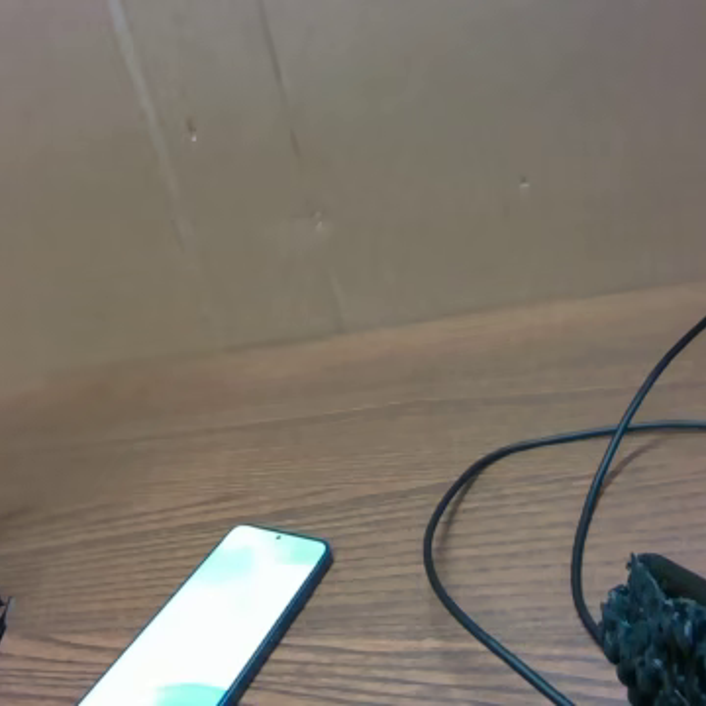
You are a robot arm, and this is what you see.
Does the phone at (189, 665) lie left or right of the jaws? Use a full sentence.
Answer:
From the hand's current position, the phone is to the left.
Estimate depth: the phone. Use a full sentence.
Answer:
The range from the camera to the phone is 0.315 meters.
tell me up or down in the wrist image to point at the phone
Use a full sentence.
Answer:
In my own camera frame, to point at the phone I have to go down.
